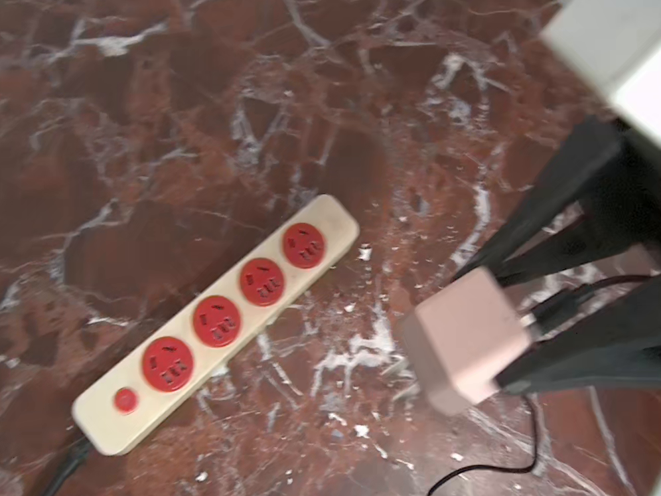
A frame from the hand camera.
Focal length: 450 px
> Width across the pink plug adapter at (463, 334), please.
approx. 4.6 cm
> What is the maximum extent of the beige power strip at (162, 372)?
approx. 24.9 cm
> I want to know how far the beige power strip at (162, 372) is from the camera.
approx. 31.4 cm
> Can you estimate how wide the beige power strip at (162, 372) actually is?
approx. 4.8 cm
